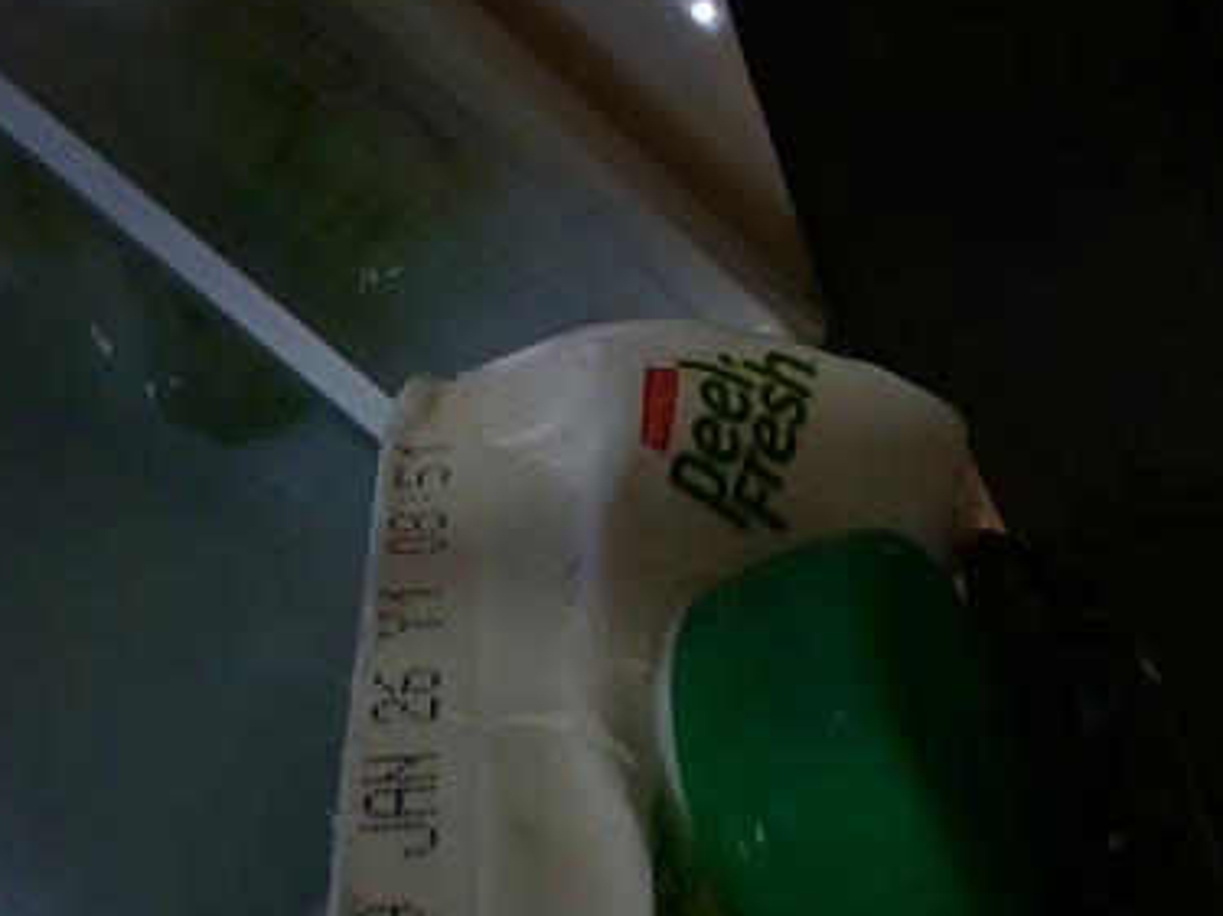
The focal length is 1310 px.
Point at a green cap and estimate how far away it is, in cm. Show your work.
Location: (843, 735)
Endpoints: (693, 831), (1005, 748)
Span in the image = sqrt((1005 - 693)^2 + (831 - 748)^2) = 323 px
Real span ≈ 1.9 cm
Depth = focal length * real span / span in the image = 1310 * 1.9 / 323 = 7.7 cm
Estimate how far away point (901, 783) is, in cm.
6.9
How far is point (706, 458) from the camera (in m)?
0.089
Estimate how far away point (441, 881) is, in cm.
7.1
